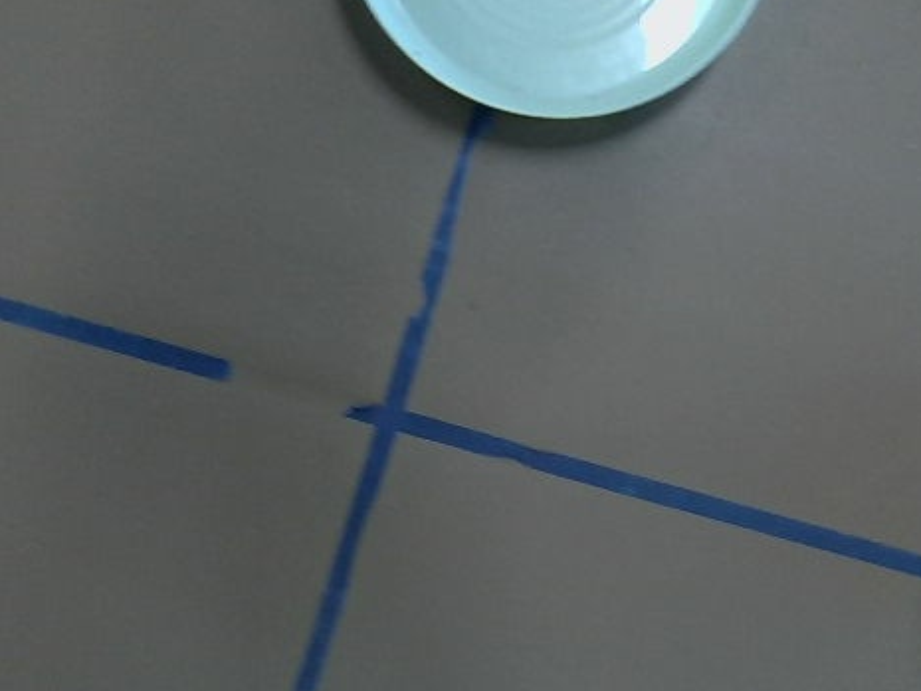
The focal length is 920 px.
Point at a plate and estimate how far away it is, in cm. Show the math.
Pixel: (537, 30)
Endpoints: (387, 32), (737, 32)
Apparent span = 737 - 387 = 350 px
True span: about 14.9 cm
Distance = focal length * true span / apparent span = 920 * 14.9 / 350 = 39.2 cm
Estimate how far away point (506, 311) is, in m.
0.402
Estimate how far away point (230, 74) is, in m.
0.395
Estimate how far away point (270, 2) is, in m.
0.396
